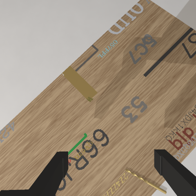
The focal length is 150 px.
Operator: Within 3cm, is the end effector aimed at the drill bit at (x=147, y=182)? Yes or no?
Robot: no
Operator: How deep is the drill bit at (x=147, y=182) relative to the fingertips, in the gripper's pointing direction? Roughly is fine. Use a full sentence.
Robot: The remaining forward travel before the fingers are even with the drill bit at (x=147, y=182) is 1in.
